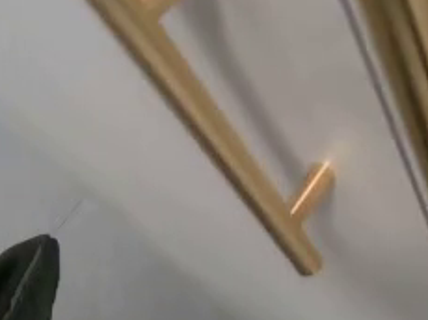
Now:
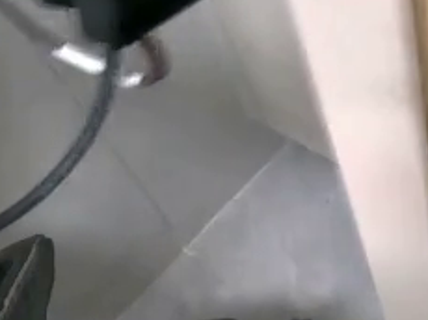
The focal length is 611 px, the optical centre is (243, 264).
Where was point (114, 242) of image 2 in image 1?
out of view
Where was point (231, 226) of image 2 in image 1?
out of view
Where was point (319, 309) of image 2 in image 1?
out of view
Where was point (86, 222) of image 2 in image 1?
out of view
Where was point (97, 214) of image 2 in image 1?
out of view
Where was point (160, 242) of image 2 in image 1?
out of view
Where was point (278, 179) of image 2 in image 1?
out of view
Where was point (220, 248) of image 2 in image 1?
out of view
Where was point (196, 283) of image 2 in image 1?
out of view
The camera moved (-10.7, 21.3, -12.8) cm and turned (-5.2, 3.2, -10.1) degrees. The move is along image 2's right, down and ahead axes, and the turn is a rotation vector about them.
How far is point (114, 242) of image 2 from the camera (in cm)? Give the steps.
Same point in image 1: out of view, so can't triangulate
Estimated depth ≈ 93.6 cm
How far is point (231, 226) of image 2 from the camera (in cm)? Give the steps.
Same point in image 1: out of view, so can't triangulate
Estimated depth ≈ 100.6 cm
